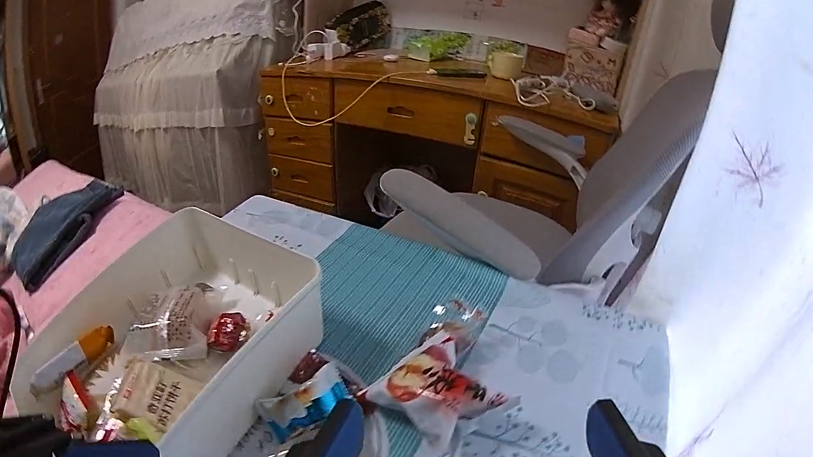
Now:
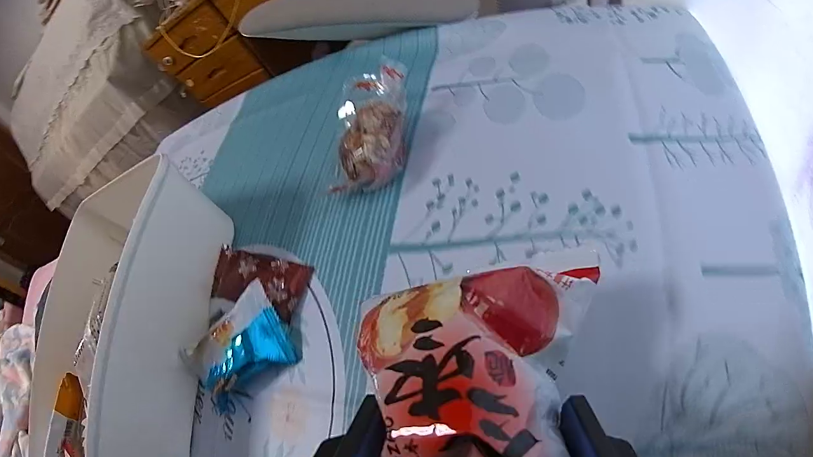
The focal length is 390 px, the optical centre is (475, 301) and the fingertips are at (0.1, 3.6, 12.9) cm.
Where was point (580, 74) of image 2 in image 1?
[579, 357]
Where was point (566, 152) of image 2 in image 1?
[552, 405]
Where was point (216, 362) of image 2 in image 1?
[296, 415]
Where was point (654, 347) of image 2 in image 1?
out of view
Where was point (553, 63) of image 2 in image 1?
[567, 342]
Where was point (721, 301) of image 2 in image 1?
out of view
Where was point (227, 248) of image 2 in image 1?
[312, 352]
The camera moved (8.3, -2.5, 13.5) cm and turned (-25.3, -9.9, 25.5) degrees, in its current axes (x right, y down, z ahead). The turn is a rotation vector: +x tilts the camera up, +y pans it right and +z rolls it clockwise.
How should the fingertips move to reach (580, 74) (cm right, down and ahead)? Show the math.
Match in image 1: (579, 357)
Lens distortion: too large to triangulate
Estimated depth ≈ 21.5 cm
Right of the camera ≈ 6.8 cm
Down from the camera ≈ -14.8 cm
Offset = (right, down, depth) - fingertips = (6.8, -14.8, 21.5) - (0.1, 3.6, 12.9) = (6.7, -18.4, 8.6) cm
Is that point where the fingertips would close? no
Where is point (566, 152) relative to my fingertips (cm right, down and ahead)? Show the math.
Match in image 1: (552, 405)
Lens distortion: small
With the camera's turn undone = (552, 405) rotated by (25.3, 9.9, -25.5) degrees = (625, 174)
Shift in x = 625 - 566 = 59 px
Pixels from centre = 625 - 475 = 150 px
Depth = (focal length · move right - pixels from centre · move ahead) / shift = (390 · 8.3 - 150 · 13.5) / 59 = (3237 - 2025) / 59 = 1212 / 59 = 20.5 cm
Right of the camera ≈ 5.1 cm
Down from the camera ≈ -8.5 cm
Offset = (right, down, depth) - fingertips = (5.1, -8.5, 20.5) - (0.1, 3.6, 12.9) = (5.0, -12.1, 7.6) cm
Is that point where the fingertips would close? no
